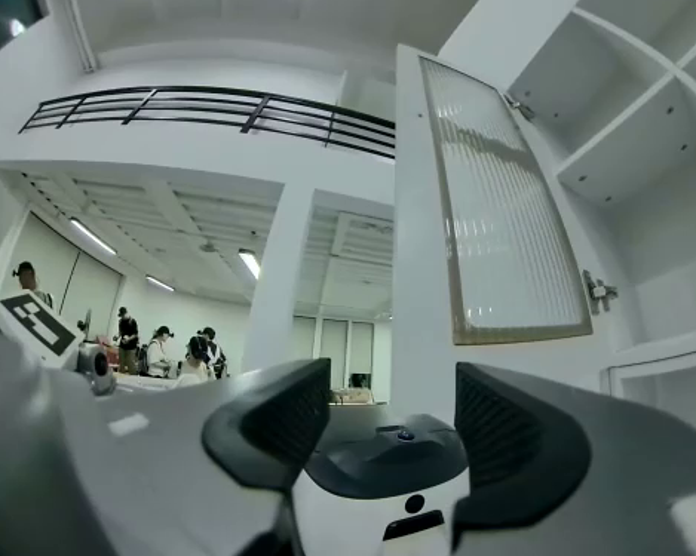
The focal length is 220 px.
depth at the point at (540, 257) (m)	0.19
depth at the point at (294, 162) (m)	1.51
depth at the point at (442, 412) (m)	0.14
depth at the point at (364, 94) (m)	2.90
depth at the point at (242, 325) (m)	5.94
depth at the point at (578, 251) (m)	0.21
